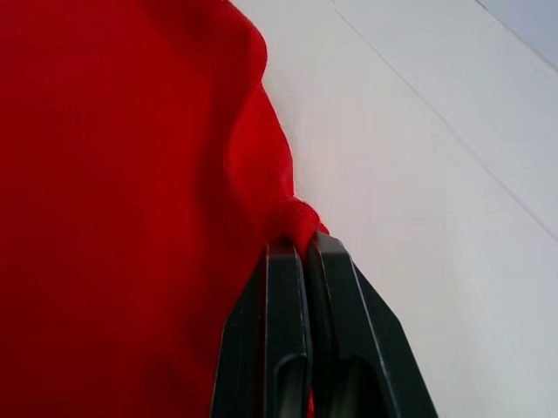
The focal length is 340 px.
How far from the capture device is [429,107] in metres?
0.257

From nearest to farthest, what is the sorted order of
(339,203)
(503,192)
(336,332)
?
(336,332) < (339,203) < (503,192)

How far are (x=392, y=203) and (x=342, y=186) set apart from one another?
3.0 cm

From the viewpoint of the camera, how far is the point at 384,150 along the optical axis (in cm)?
20.6

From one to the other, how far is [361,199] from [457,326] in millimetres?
71

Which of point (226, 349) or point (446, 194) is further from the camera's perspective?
point (446, 194)

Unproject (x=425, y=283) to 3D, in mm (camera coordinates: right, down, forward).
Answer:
(67, 35, 157)

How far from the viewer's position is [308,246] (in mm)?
79

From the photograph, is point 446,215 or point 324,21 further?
point 324,21

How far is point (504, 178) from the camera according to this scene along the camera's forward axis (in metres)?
0.236

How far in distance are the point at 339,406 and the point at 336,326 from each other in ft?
0.049

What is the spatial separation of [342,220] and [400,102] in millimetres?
134

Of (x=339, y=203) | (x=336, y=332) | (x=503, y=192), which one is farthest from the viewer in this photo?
(x=503, y=192)

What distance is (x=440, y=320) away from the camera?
14.8 centimetres

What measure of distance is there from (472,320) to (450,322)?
1.4 cm

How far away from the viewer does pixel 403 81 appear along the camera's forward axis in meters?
0.266

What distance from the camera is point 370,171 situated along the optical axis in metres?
0.189

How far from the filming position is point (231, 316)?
64mm

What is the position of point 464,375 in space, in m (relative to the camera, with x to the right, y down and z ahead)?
(0.073, 0.067, 0.136)

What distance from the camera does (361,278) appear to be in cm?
7.0

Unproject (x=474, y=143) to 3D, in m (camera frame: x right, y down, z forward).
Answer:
(0.143, -0.047, 0.250)

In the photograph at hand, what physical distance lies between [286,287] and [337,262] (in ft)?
0.041
